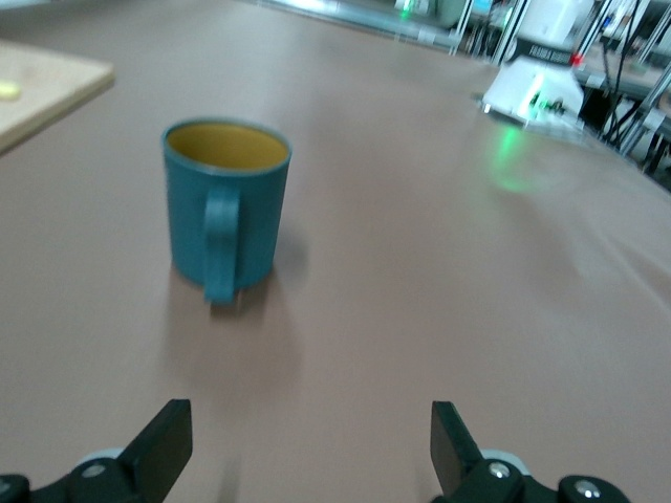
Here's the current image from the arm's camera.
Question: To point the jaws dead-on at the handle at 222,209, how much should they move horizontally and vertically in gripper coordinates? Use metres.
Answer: Move 0.054 metres to the left and 0.083 metres up.

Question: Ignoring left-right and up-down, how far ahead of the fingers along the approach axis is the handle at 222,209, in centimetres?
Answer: Around 7.0 centimetres forward.

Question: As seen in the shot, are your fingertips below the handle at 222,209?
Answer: Yes.

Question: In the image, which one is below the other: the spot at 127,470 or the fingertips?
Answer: In the image, the spot at 127,470 is below the fingertips.

